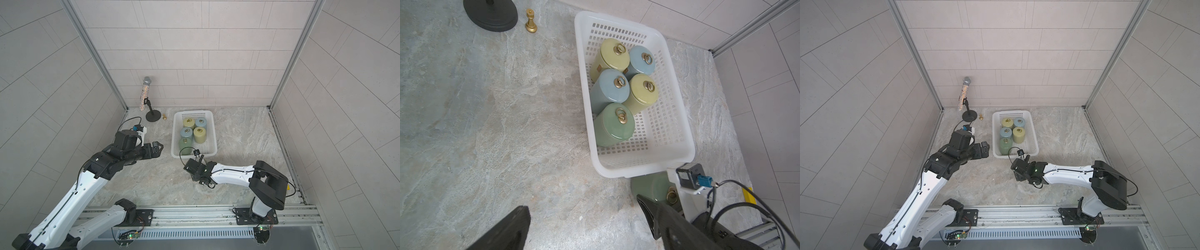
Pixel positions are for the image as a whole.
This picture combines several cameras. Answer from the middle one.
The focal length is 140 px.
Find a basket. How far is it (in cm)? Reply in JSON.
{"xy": [616, 171], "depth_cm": 25.2}
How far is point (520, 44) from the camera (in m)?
0.355
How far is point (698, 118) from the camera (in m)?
0.526
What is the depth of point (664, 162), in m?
0.291
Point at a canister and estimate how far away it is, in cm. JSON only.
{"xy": [652, 188], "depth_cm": 29.0}
